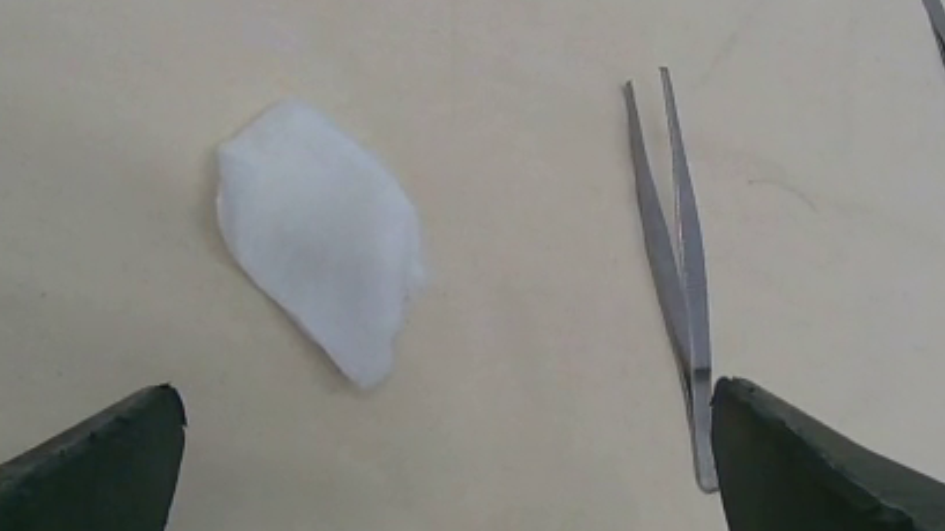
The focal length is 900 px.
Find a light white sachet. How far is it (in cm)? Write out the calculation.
Location: (322, 241)
Endpoints: (233, 136), (406, 313)
Span in the image = √((406 - 233)² + (313 - 136)²) = 248 px
Actual span ≈ 6.6 cm
Distance = focal length × actual span / span in the image = 900 × 6.6 / 248 = 24.0 cm
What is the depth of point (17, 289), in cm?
20.8
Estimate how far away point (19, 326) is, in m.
0.206
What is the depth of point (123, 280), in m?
0.218
